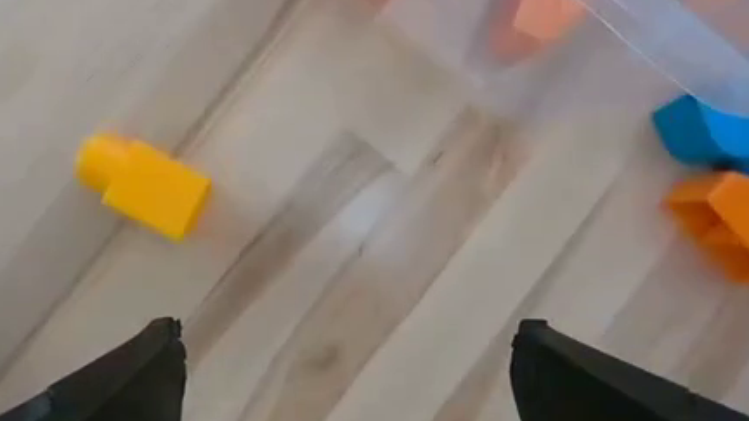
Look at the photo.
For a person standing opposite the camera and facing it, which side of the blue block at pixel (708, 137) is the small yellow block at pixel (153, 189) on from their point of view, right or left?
right
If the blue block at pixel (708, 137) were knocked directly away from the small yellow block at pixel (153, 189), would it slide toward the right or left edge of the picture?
right
